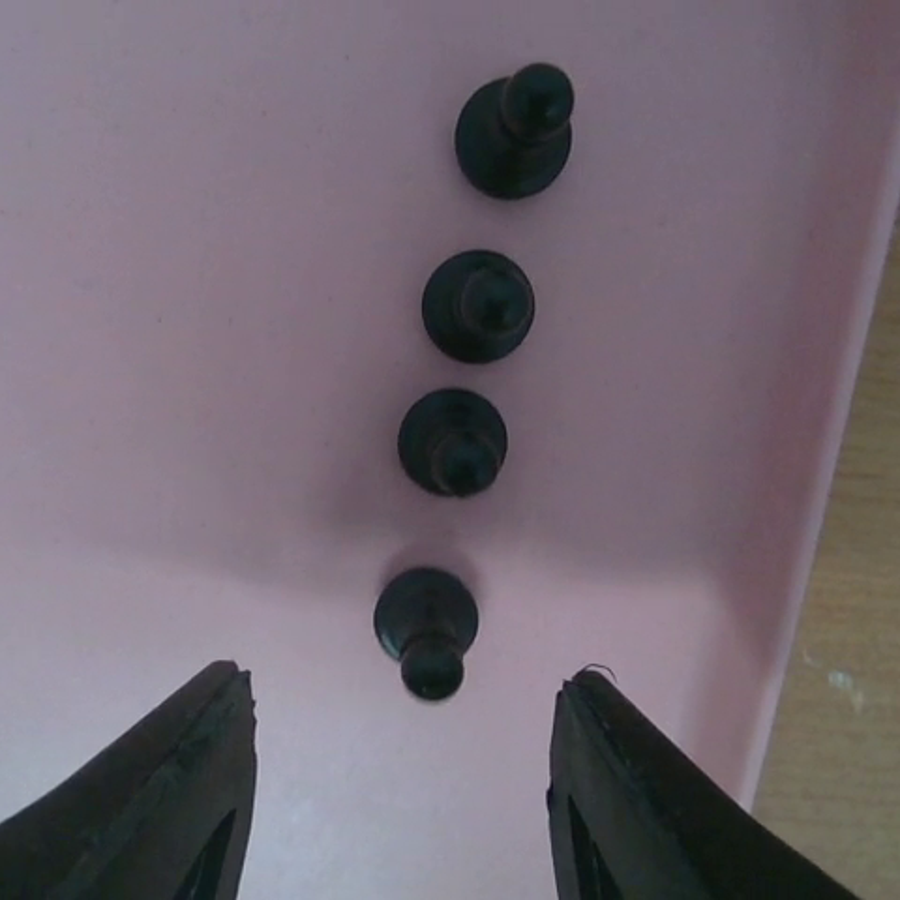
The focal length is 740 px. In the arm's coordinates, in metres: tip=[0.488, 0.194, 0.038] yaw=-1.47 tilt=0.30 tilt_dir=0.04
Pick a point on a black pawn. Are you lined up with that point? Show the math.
Black pawn: pixel (479, 299)
Spot straight below the gripper: (410, 709)
Error right in the image: about 0.007 m
Error up in the image: about 0.052 m
Image right, in the arm's axes = (cos(yaw), sin(yaw)) = (cos(-1.47), sin(-1.47)) = (0.101, -0.995)
Image up, in the arm's axes = (-sin(yaw), cos(yaw)) = (0.995, 0.101)
Move = error right * image right + error up * image up = 0.007 * (0.101, -0.995) + 0.052 * (0.995, 0.101) = (0.052, -0.002) m
Target = tip + move = (0.488, 0.194) + (0.052, -0.002) = (0.540, 0.192) m
Length of the move = sqrt(0.052^2 + (-0.002)^2) = 0.052 m
Lined up (within 0.02 m)? 0.052 >= 0.02, so no
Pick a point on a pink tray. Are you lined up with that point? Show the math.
Pink tray: pixel (124, 244)
Spot straight below the gripper: (410, 709)
Error right in the image: about -0.041 m
Error up in the image: about 0.060 m
Image right, in the arm's axes = (cos(yaw), sin(yaw)) = (cos(-1.47), sin(-1.47)) = (0.101, -0.995)
Image up, in the arm's axes = (-sin(yaw), cos(yaw)) = (0.995, 0.101)
Move = error right * image right + error up * image up = -0.041 * (0.101, -0.995) + 0.060 * (0.995, 0.101) = (0.056, 0.047) m
Target = tip + move = (0.488, 0.194) + (0.056, 0.047) = (0.544, 0.241) m
Length of the move = sqrt(0.056^2 + 0.047^2) = 0.073 m
Lined up (within 0.02 m)? 0.073 >= 0.02, so no
